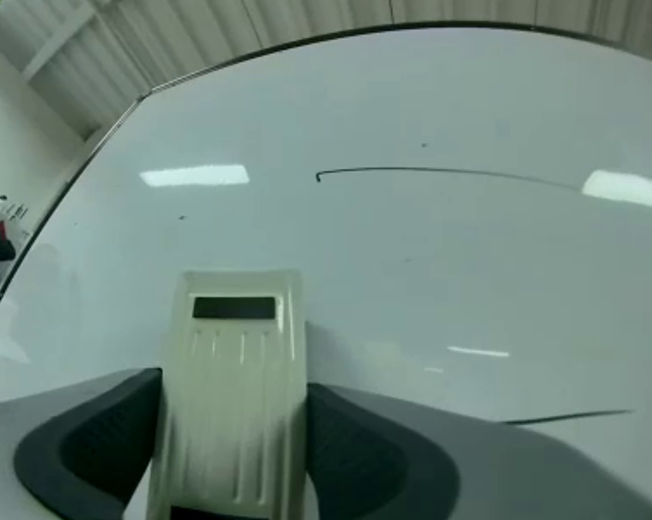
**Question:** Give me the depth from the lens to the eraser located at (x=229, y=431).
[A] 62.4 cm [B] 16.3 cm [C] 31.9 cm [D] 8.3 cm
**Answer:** D

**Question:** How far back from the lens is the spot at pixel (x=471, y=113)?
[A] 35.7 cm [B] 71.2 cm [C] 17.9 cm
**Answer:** C

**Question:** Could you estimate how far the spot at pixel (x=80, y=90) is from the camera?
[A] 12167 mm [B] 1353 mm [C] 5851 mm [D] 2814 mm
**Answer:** B

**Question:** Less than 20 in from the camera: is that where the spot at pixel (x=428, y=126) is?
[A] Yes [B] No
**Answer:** A

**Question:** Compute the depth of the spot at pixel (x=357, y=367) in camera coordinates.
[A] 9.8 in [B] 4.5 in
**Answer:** B

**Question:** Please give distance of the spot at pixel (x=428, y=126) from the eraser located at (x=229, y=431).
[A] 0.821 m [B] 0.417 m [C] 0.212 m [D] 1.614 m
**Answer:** C

